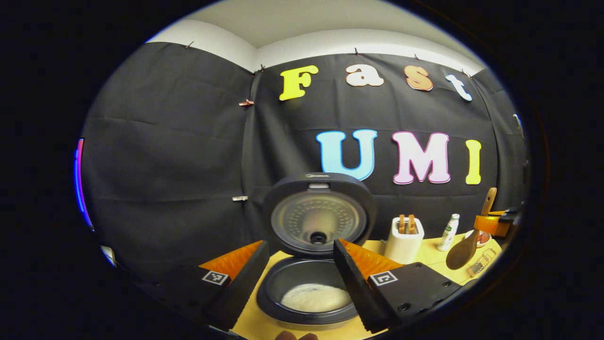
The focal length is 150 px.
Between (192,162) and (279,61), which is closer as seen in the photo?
(192,162)

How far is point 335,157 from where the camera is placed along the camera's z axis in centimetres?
80.4

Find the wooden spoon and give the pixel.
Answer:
[465,250]

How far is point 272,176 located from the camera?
0.94 m

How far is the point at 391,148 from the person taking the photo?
0.68m

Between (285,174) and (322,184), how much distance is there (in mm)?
658

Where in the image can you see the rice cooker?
[306, 287]

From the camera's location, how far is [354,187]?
0.812 ft

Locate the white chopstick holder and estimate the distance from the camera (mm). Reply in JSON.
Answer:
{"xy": [404, 238], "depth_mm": 388}

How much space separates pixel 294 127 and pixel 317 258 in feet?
2.62

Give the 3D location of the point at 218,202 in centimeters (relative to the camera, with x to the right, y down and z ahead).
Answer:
(-49.7, 20.5, 77.4)

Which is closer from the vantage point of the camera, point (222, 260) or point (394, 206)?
point (222, 260)

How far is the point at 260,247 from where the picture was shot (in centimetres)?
12.6

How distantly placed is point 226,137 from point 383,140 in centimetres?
92.3

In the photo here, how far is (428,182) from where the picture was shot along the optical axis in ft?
1.96

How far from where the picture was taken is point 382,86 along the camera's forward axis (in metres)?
0.67

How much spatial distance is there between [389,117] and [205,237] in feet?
4.20

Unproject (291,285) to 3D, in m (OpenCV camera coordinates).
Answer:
(-0.030, 0.345, 0.293)

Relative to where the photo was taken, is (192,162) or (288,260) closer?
(288,260)

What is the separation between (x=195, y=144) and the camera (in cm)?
64.8
